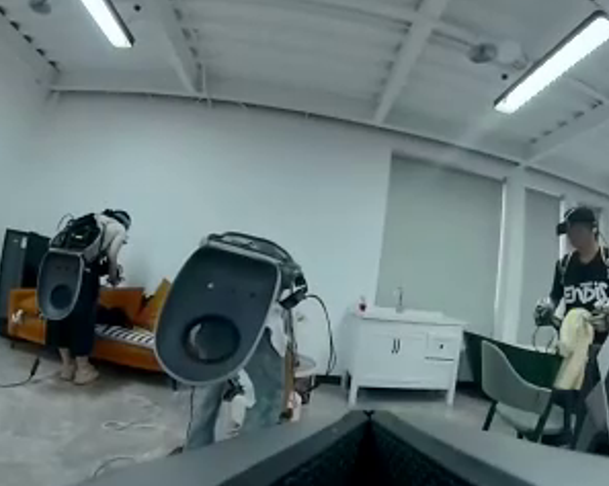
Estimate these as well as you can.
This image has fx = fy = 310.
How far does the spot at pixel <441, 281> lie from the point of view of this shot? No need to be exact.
3.0 m.

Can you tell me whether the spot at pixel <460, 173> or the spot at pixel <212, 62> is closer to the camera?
The spot at pixel <212, 62>.

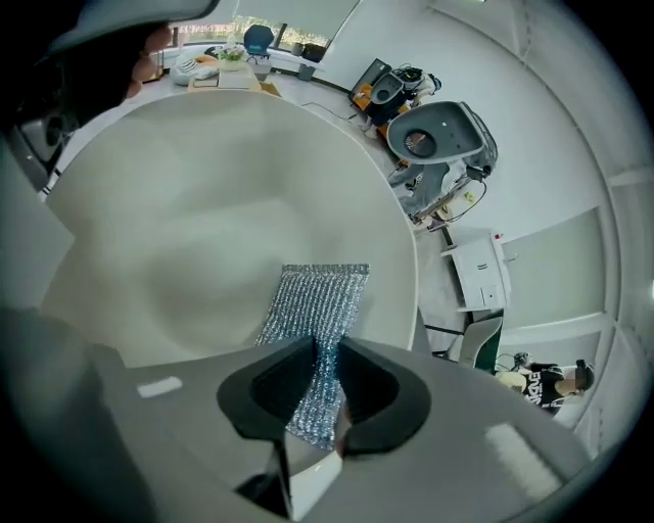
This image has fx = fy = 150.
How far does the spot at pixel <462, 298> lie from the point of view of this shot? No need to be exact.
2.0 m.

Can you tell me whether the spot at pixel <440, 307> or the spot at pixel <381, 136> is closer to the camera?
The spot at pixel <440, 307>.

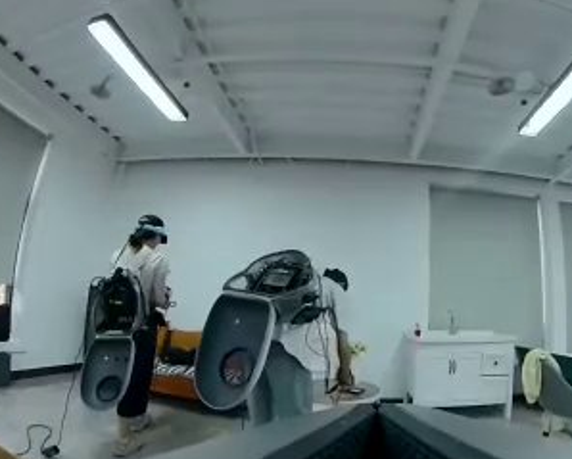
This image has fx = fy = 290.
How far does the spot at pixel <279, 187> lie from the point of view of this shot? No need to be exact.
3.3 m.

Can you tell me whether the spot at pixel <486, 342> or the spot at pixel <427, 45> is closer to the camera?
The spot at pixel <427, 45>.

